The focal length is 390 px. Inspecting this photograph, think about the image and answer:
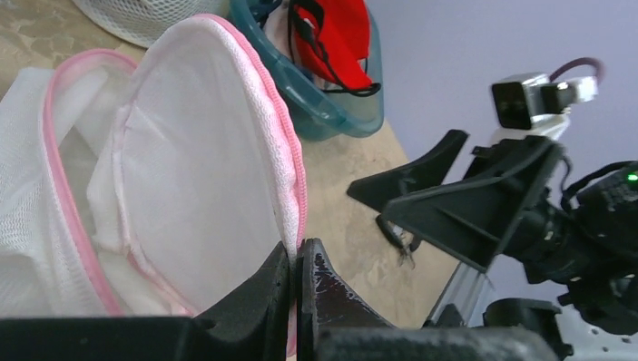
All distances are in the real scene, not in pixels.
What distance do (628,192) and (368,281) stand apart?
0.29m

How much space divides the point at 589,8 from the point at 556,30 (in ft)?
0.16

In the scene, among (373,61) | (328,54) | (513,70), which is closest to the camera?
(328,54)

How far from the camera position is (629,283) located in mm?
318

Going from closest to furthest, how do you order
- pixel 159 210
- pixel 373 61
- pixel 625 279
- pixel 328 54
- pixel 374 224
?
pixel 159 210, pixel 625 279, pixel 328 54, pixel 374 224, pixel 373 61

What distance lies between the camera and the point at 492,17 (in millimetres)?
655

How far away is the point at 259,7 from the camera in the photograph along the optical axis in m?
0.48

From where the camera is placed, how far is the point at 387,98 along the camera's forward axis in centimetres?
77.9

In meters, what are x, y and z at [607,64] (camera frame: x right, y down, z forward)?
(0.442, -0.177, 0.589)

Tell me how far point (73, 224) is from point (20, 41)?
0.696 feet

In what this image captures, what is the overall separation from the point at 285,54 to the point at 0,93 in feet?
0.90

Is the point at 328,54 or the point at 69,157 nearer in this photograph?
the point at 69,157

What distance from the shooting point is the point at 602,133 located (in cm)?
61.0

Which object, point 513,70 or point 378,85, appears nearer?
point 378,85

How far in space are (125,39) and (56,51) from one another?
0.06 m

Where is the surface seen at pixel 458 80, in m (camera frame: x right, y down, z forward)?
(0.254, -0.182, 0.704)

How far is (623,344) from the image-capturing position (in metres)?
0.41

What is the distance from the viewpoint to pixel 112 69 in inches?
9.48

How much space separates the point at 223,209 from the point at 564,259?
0.29 metres

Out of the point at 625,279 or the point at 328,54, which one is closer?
the point at 625,279

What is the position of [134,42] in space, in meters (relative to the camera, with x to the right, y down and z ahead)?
(-0.172, -0.129, 0.363)

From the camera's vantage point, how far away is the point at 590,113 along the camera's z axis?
613mm

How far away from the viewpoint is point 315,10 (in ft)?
1.59
